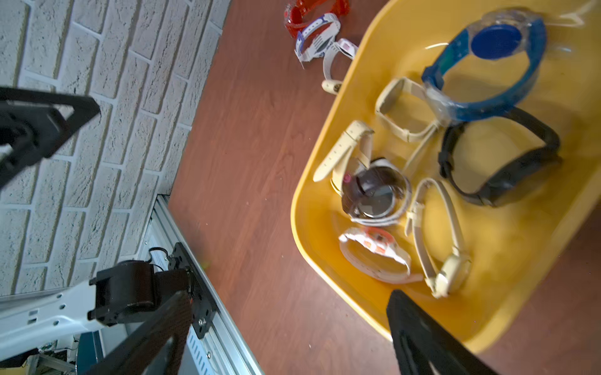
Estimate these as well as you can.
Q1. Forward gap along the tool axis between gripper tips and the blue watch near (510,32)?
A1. 118 millimeters

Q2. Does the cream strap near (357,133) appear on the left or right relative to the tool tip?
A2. Right

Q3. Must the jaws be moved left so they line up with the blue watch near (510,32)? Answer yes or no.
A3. No

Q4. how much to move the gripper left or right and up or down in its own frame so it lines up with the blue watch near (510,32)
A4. 154 millimeters right, 112 millimeters up

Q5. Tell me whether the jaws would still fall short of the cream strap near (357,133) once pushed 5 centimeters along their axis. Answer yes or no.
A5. Yes

